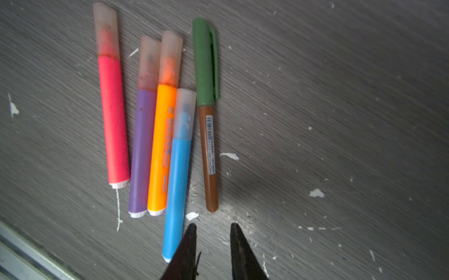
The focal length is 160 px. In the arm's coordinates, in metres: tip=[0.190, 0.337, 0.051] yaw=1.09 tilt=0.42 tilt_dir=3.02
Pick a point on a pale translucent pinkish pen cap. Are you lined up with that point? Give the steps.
Pale translucent pinkish pen cap: pixel (105, 15)
Going straight down, the gripper lands at: (219, 203)
Offset right in the picture ≈ -0.085 m
Offset up in the picture ≈ 0.137 m
Picture right, in the arm's axes = (cos(yaw), sin(yaw)) = (cos(1.09), sin(1.09)) = (0.462, 0.887)
Picture up, in the arm's axes = (-sin(yaw), cos(yaw)) = (-0.887, 0.462)
Move = offset right × picture right + offset up × picture up = -0.085 × (0.462, 0.887) + 0.137 × (-0.887, 0.462) = (-0.161, -0.012) m
Target = tip + move = (0.190, 0.337) + (-0.161, -0.012) = (0.029, 0.325) m
Length of the move = √((-0.161)² + (-0.012)²) = 0.161 m
Lined up (within 0.02 m)? 0.161 ≥ 0.02, so no
